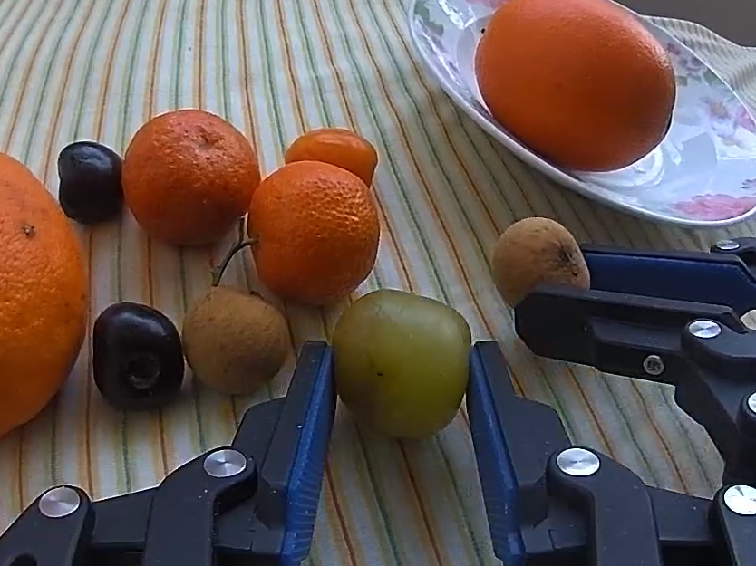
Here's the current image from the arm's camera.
(1) Moving sideways at a steady speed, the floral white plate at pixel column 712, row 174 would exit the picture quickest by heading which way, left or right?
Solution: Right.
(2) Turning the picture 90 degrees clockwise into portrait, which half would hold the floral white plate at pixel column 712, row 174, the top or bottom?
Solution: Bottom.
